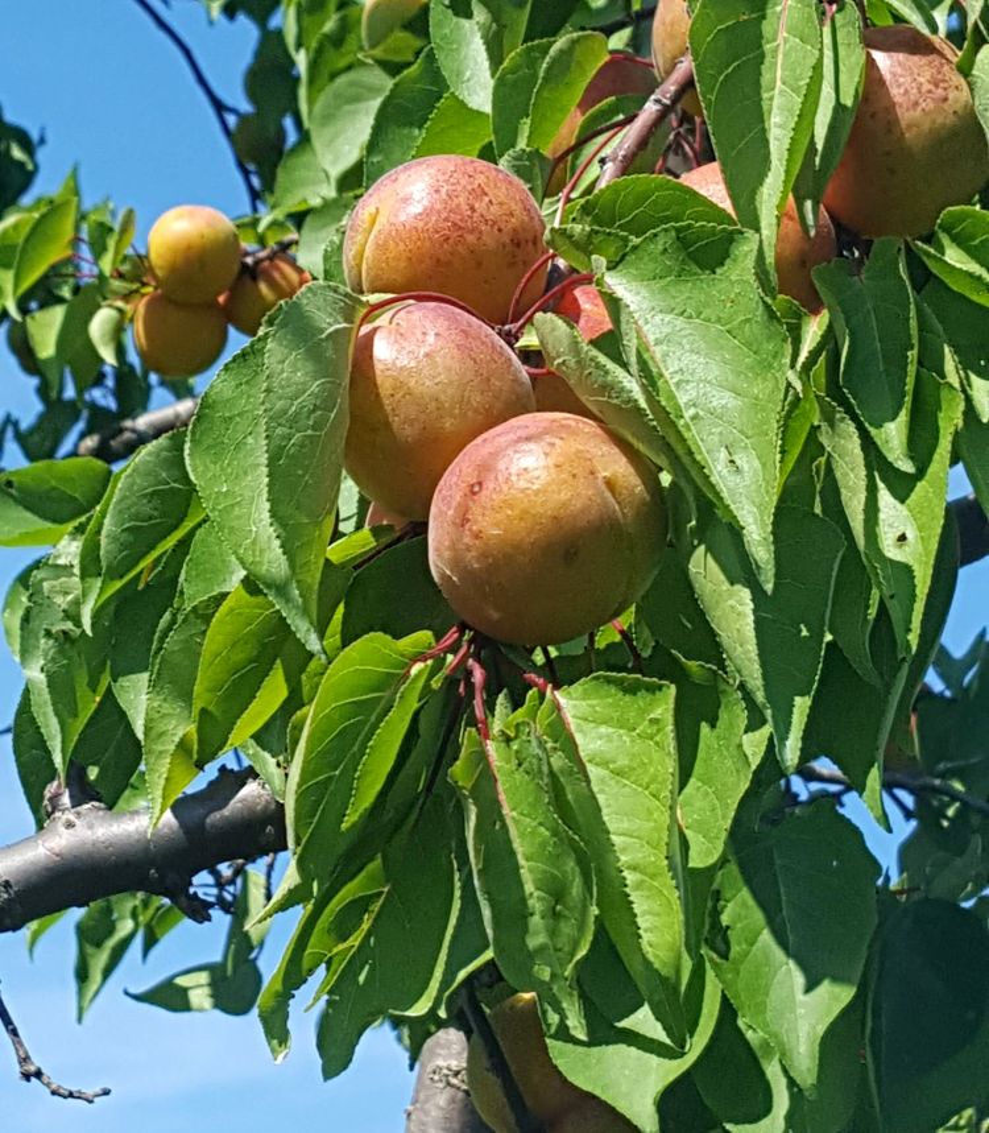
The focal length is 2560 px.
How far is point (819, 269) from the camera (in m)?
0.577
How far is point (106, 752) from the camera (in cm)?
71.9
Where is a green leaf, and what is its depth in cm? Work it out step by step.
Location: (278, 447)
Edge pixels: (299, 637), (302, 289)
Apparent span = √((302 − 299)² + (637 − 289)²) = 348 px
True span ≈ 7.1 cm
Distance from the camera = focal length × true span ÷ apparent span = 2560 × 7.1 ÷ 348 = 52.2 cm
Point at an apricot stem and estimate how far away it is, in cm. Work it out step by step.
Location: (419, 300)
Edge pixels: (367, 307), (492, 323)
Apparent span = √((492 − 367)² + (323 − 307)²) = 126 px
True span ≈ 2.8 cm
Distance from the camera = focal length × true span ÷ apparent span = 2560 × 2.8 ÷ 126 = 56.9 cm
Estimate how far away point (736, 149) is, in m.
0.550
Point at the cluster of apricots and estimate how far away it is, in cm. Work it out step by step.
Location: (203, 290)
Edge pixels: (148, 367), (239, 236)
Apparent span = √((239 − 148)² + (367 − 236)²) = 160 px
True span ≈ 7.9 cm
Distance from the camera = focal length × true span ÷ apparent span = 2560 × 7.9 ÷ 160 = 126.4 cm
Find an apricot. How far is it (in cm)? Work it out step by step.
Location: (545, 529)
Edge pixels: (442, 590), (650, 466)
Apparent span = √((650 − 442)² + (590 − 466)²) = 242 px
True span ≈ 4.9 cm
Distance from the camera = focal length × true span ÷ apparent span = 2560 × 4.9 ÷ 242 = 51.8 cm
